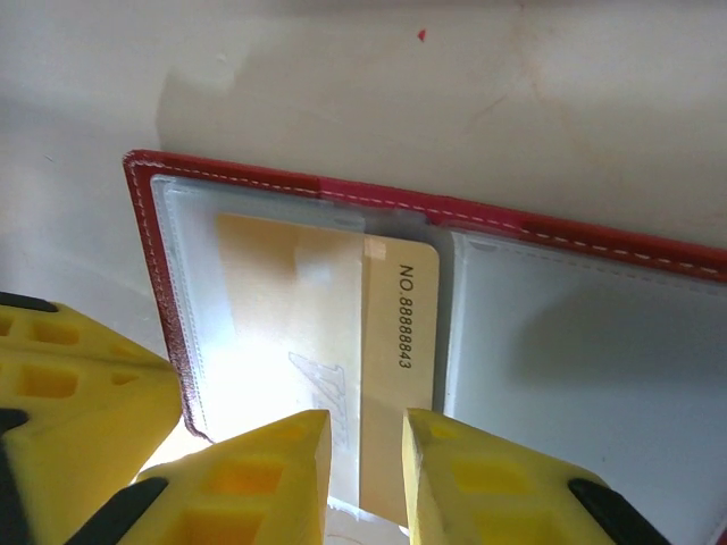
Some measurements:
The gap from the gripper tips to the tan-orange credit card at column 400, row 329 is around 23 millimetres.
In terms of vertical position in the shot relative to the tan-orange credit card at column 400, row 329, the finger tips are further down.
